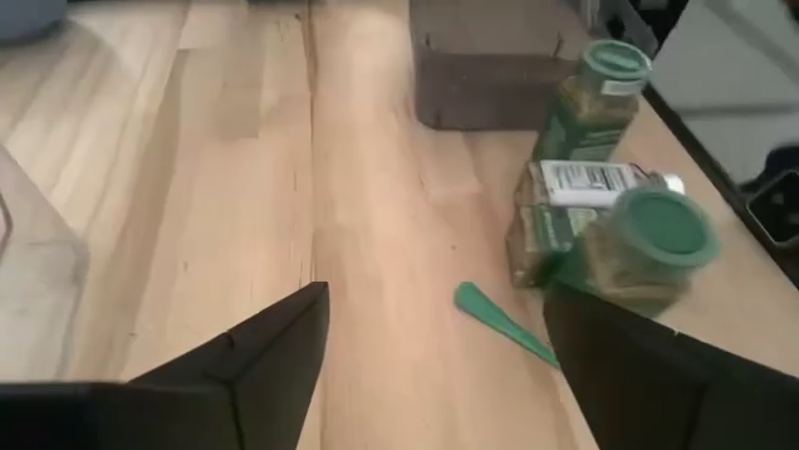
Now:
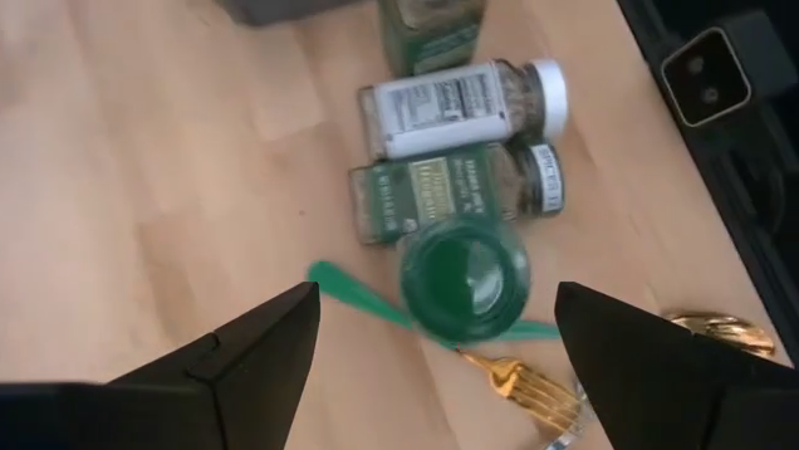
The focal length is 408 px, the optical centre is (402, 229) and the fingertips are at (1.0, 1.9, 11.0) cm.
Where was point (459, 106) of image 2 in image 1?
[603, 182]
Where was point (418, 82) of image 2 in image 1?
[573, 163]
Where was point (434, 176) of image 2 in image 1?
[587, 219]
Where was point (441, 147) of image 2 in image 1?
[590, 204]
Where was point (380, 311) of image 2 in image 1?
[519, 337]
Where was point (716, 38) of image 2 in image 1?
[794, 176]
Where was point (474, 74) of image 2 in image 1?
[614, 167]
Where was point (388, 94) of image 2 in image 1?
[551, 166]
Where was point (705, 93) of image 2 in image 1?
[790, 217]
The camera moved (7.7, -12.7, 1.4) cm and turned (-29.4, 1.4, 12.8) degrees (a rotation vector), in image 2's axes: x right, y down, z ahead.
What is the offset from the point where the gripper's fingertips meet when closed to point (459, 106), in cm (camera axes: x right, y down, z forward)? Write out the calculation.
Match in image 1: (603, 182)
Lens distortion: small
Without the rotation = (603, 182) rotated by (29.4, -1.4, -12.8) degrees = (595, -123)
Disparity in y = -123 - 106 = -229 px
Pixels from centre = -123 - 229 = -352 px
Depth = (focal length * move down - pixels from centre * move ahead) / disparity = (408 * (-12.7) - (-352) * 1.4) / (-229) = (-5181.6 - (-492.8)) / (-229) = -4688.8 / (-229) = 20.5 cm
Right of the camera = (x - centre x) * depth / focal length = (459 - 402) * 20.5 / 408 = 2.9 cm
Down from the camera = (y - centre y) * depth / focal length = (106 - 229) * 20.5 / 408 = -6.2 cm
Offset = (right, down, depth) - fingertips = (2.9, -6.2, 20.5) - (1.0, 1.9, 11.0) = (1.9, -8.1, 9.5) cm
Between the fingers? no
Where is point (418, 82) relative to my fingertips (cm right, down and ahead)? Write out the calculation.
Match in image 1: (573, 163)
Lens distortion: small
Without the rotation = (573, 163) rotated by (29.4, -1.4, -12.8) degrees = (557, -144)
Disparity in y = -144 - 82 = -226 px
Pixels from centre = -144 - 229 = -373 px
Depth = (focal length * move down - pixels from centre * move ahead) / disparity = (408 * (-12.7) - (-373) * 1.4) / (-226) = (-5181.6 - (-522.2)) / (-226) = -4659.4 / (-226) = 20.6 cm
Right of the camera = (x - centre x) * depth / focal length = (418 - 402) * 20.6 / 408 = 0.8 cm
Down from the camera = (y - centre y) * depth / focal length = (82 - 229) * 20.6 / 408 = -7.4 cm
Offset = (right, down, depth) - fingertips = (0.8, -7.4, 20.6) - (1.0, 1.9, 11.0) = (-0.2, -9.3, 9.6) cm
Between the fingers? no
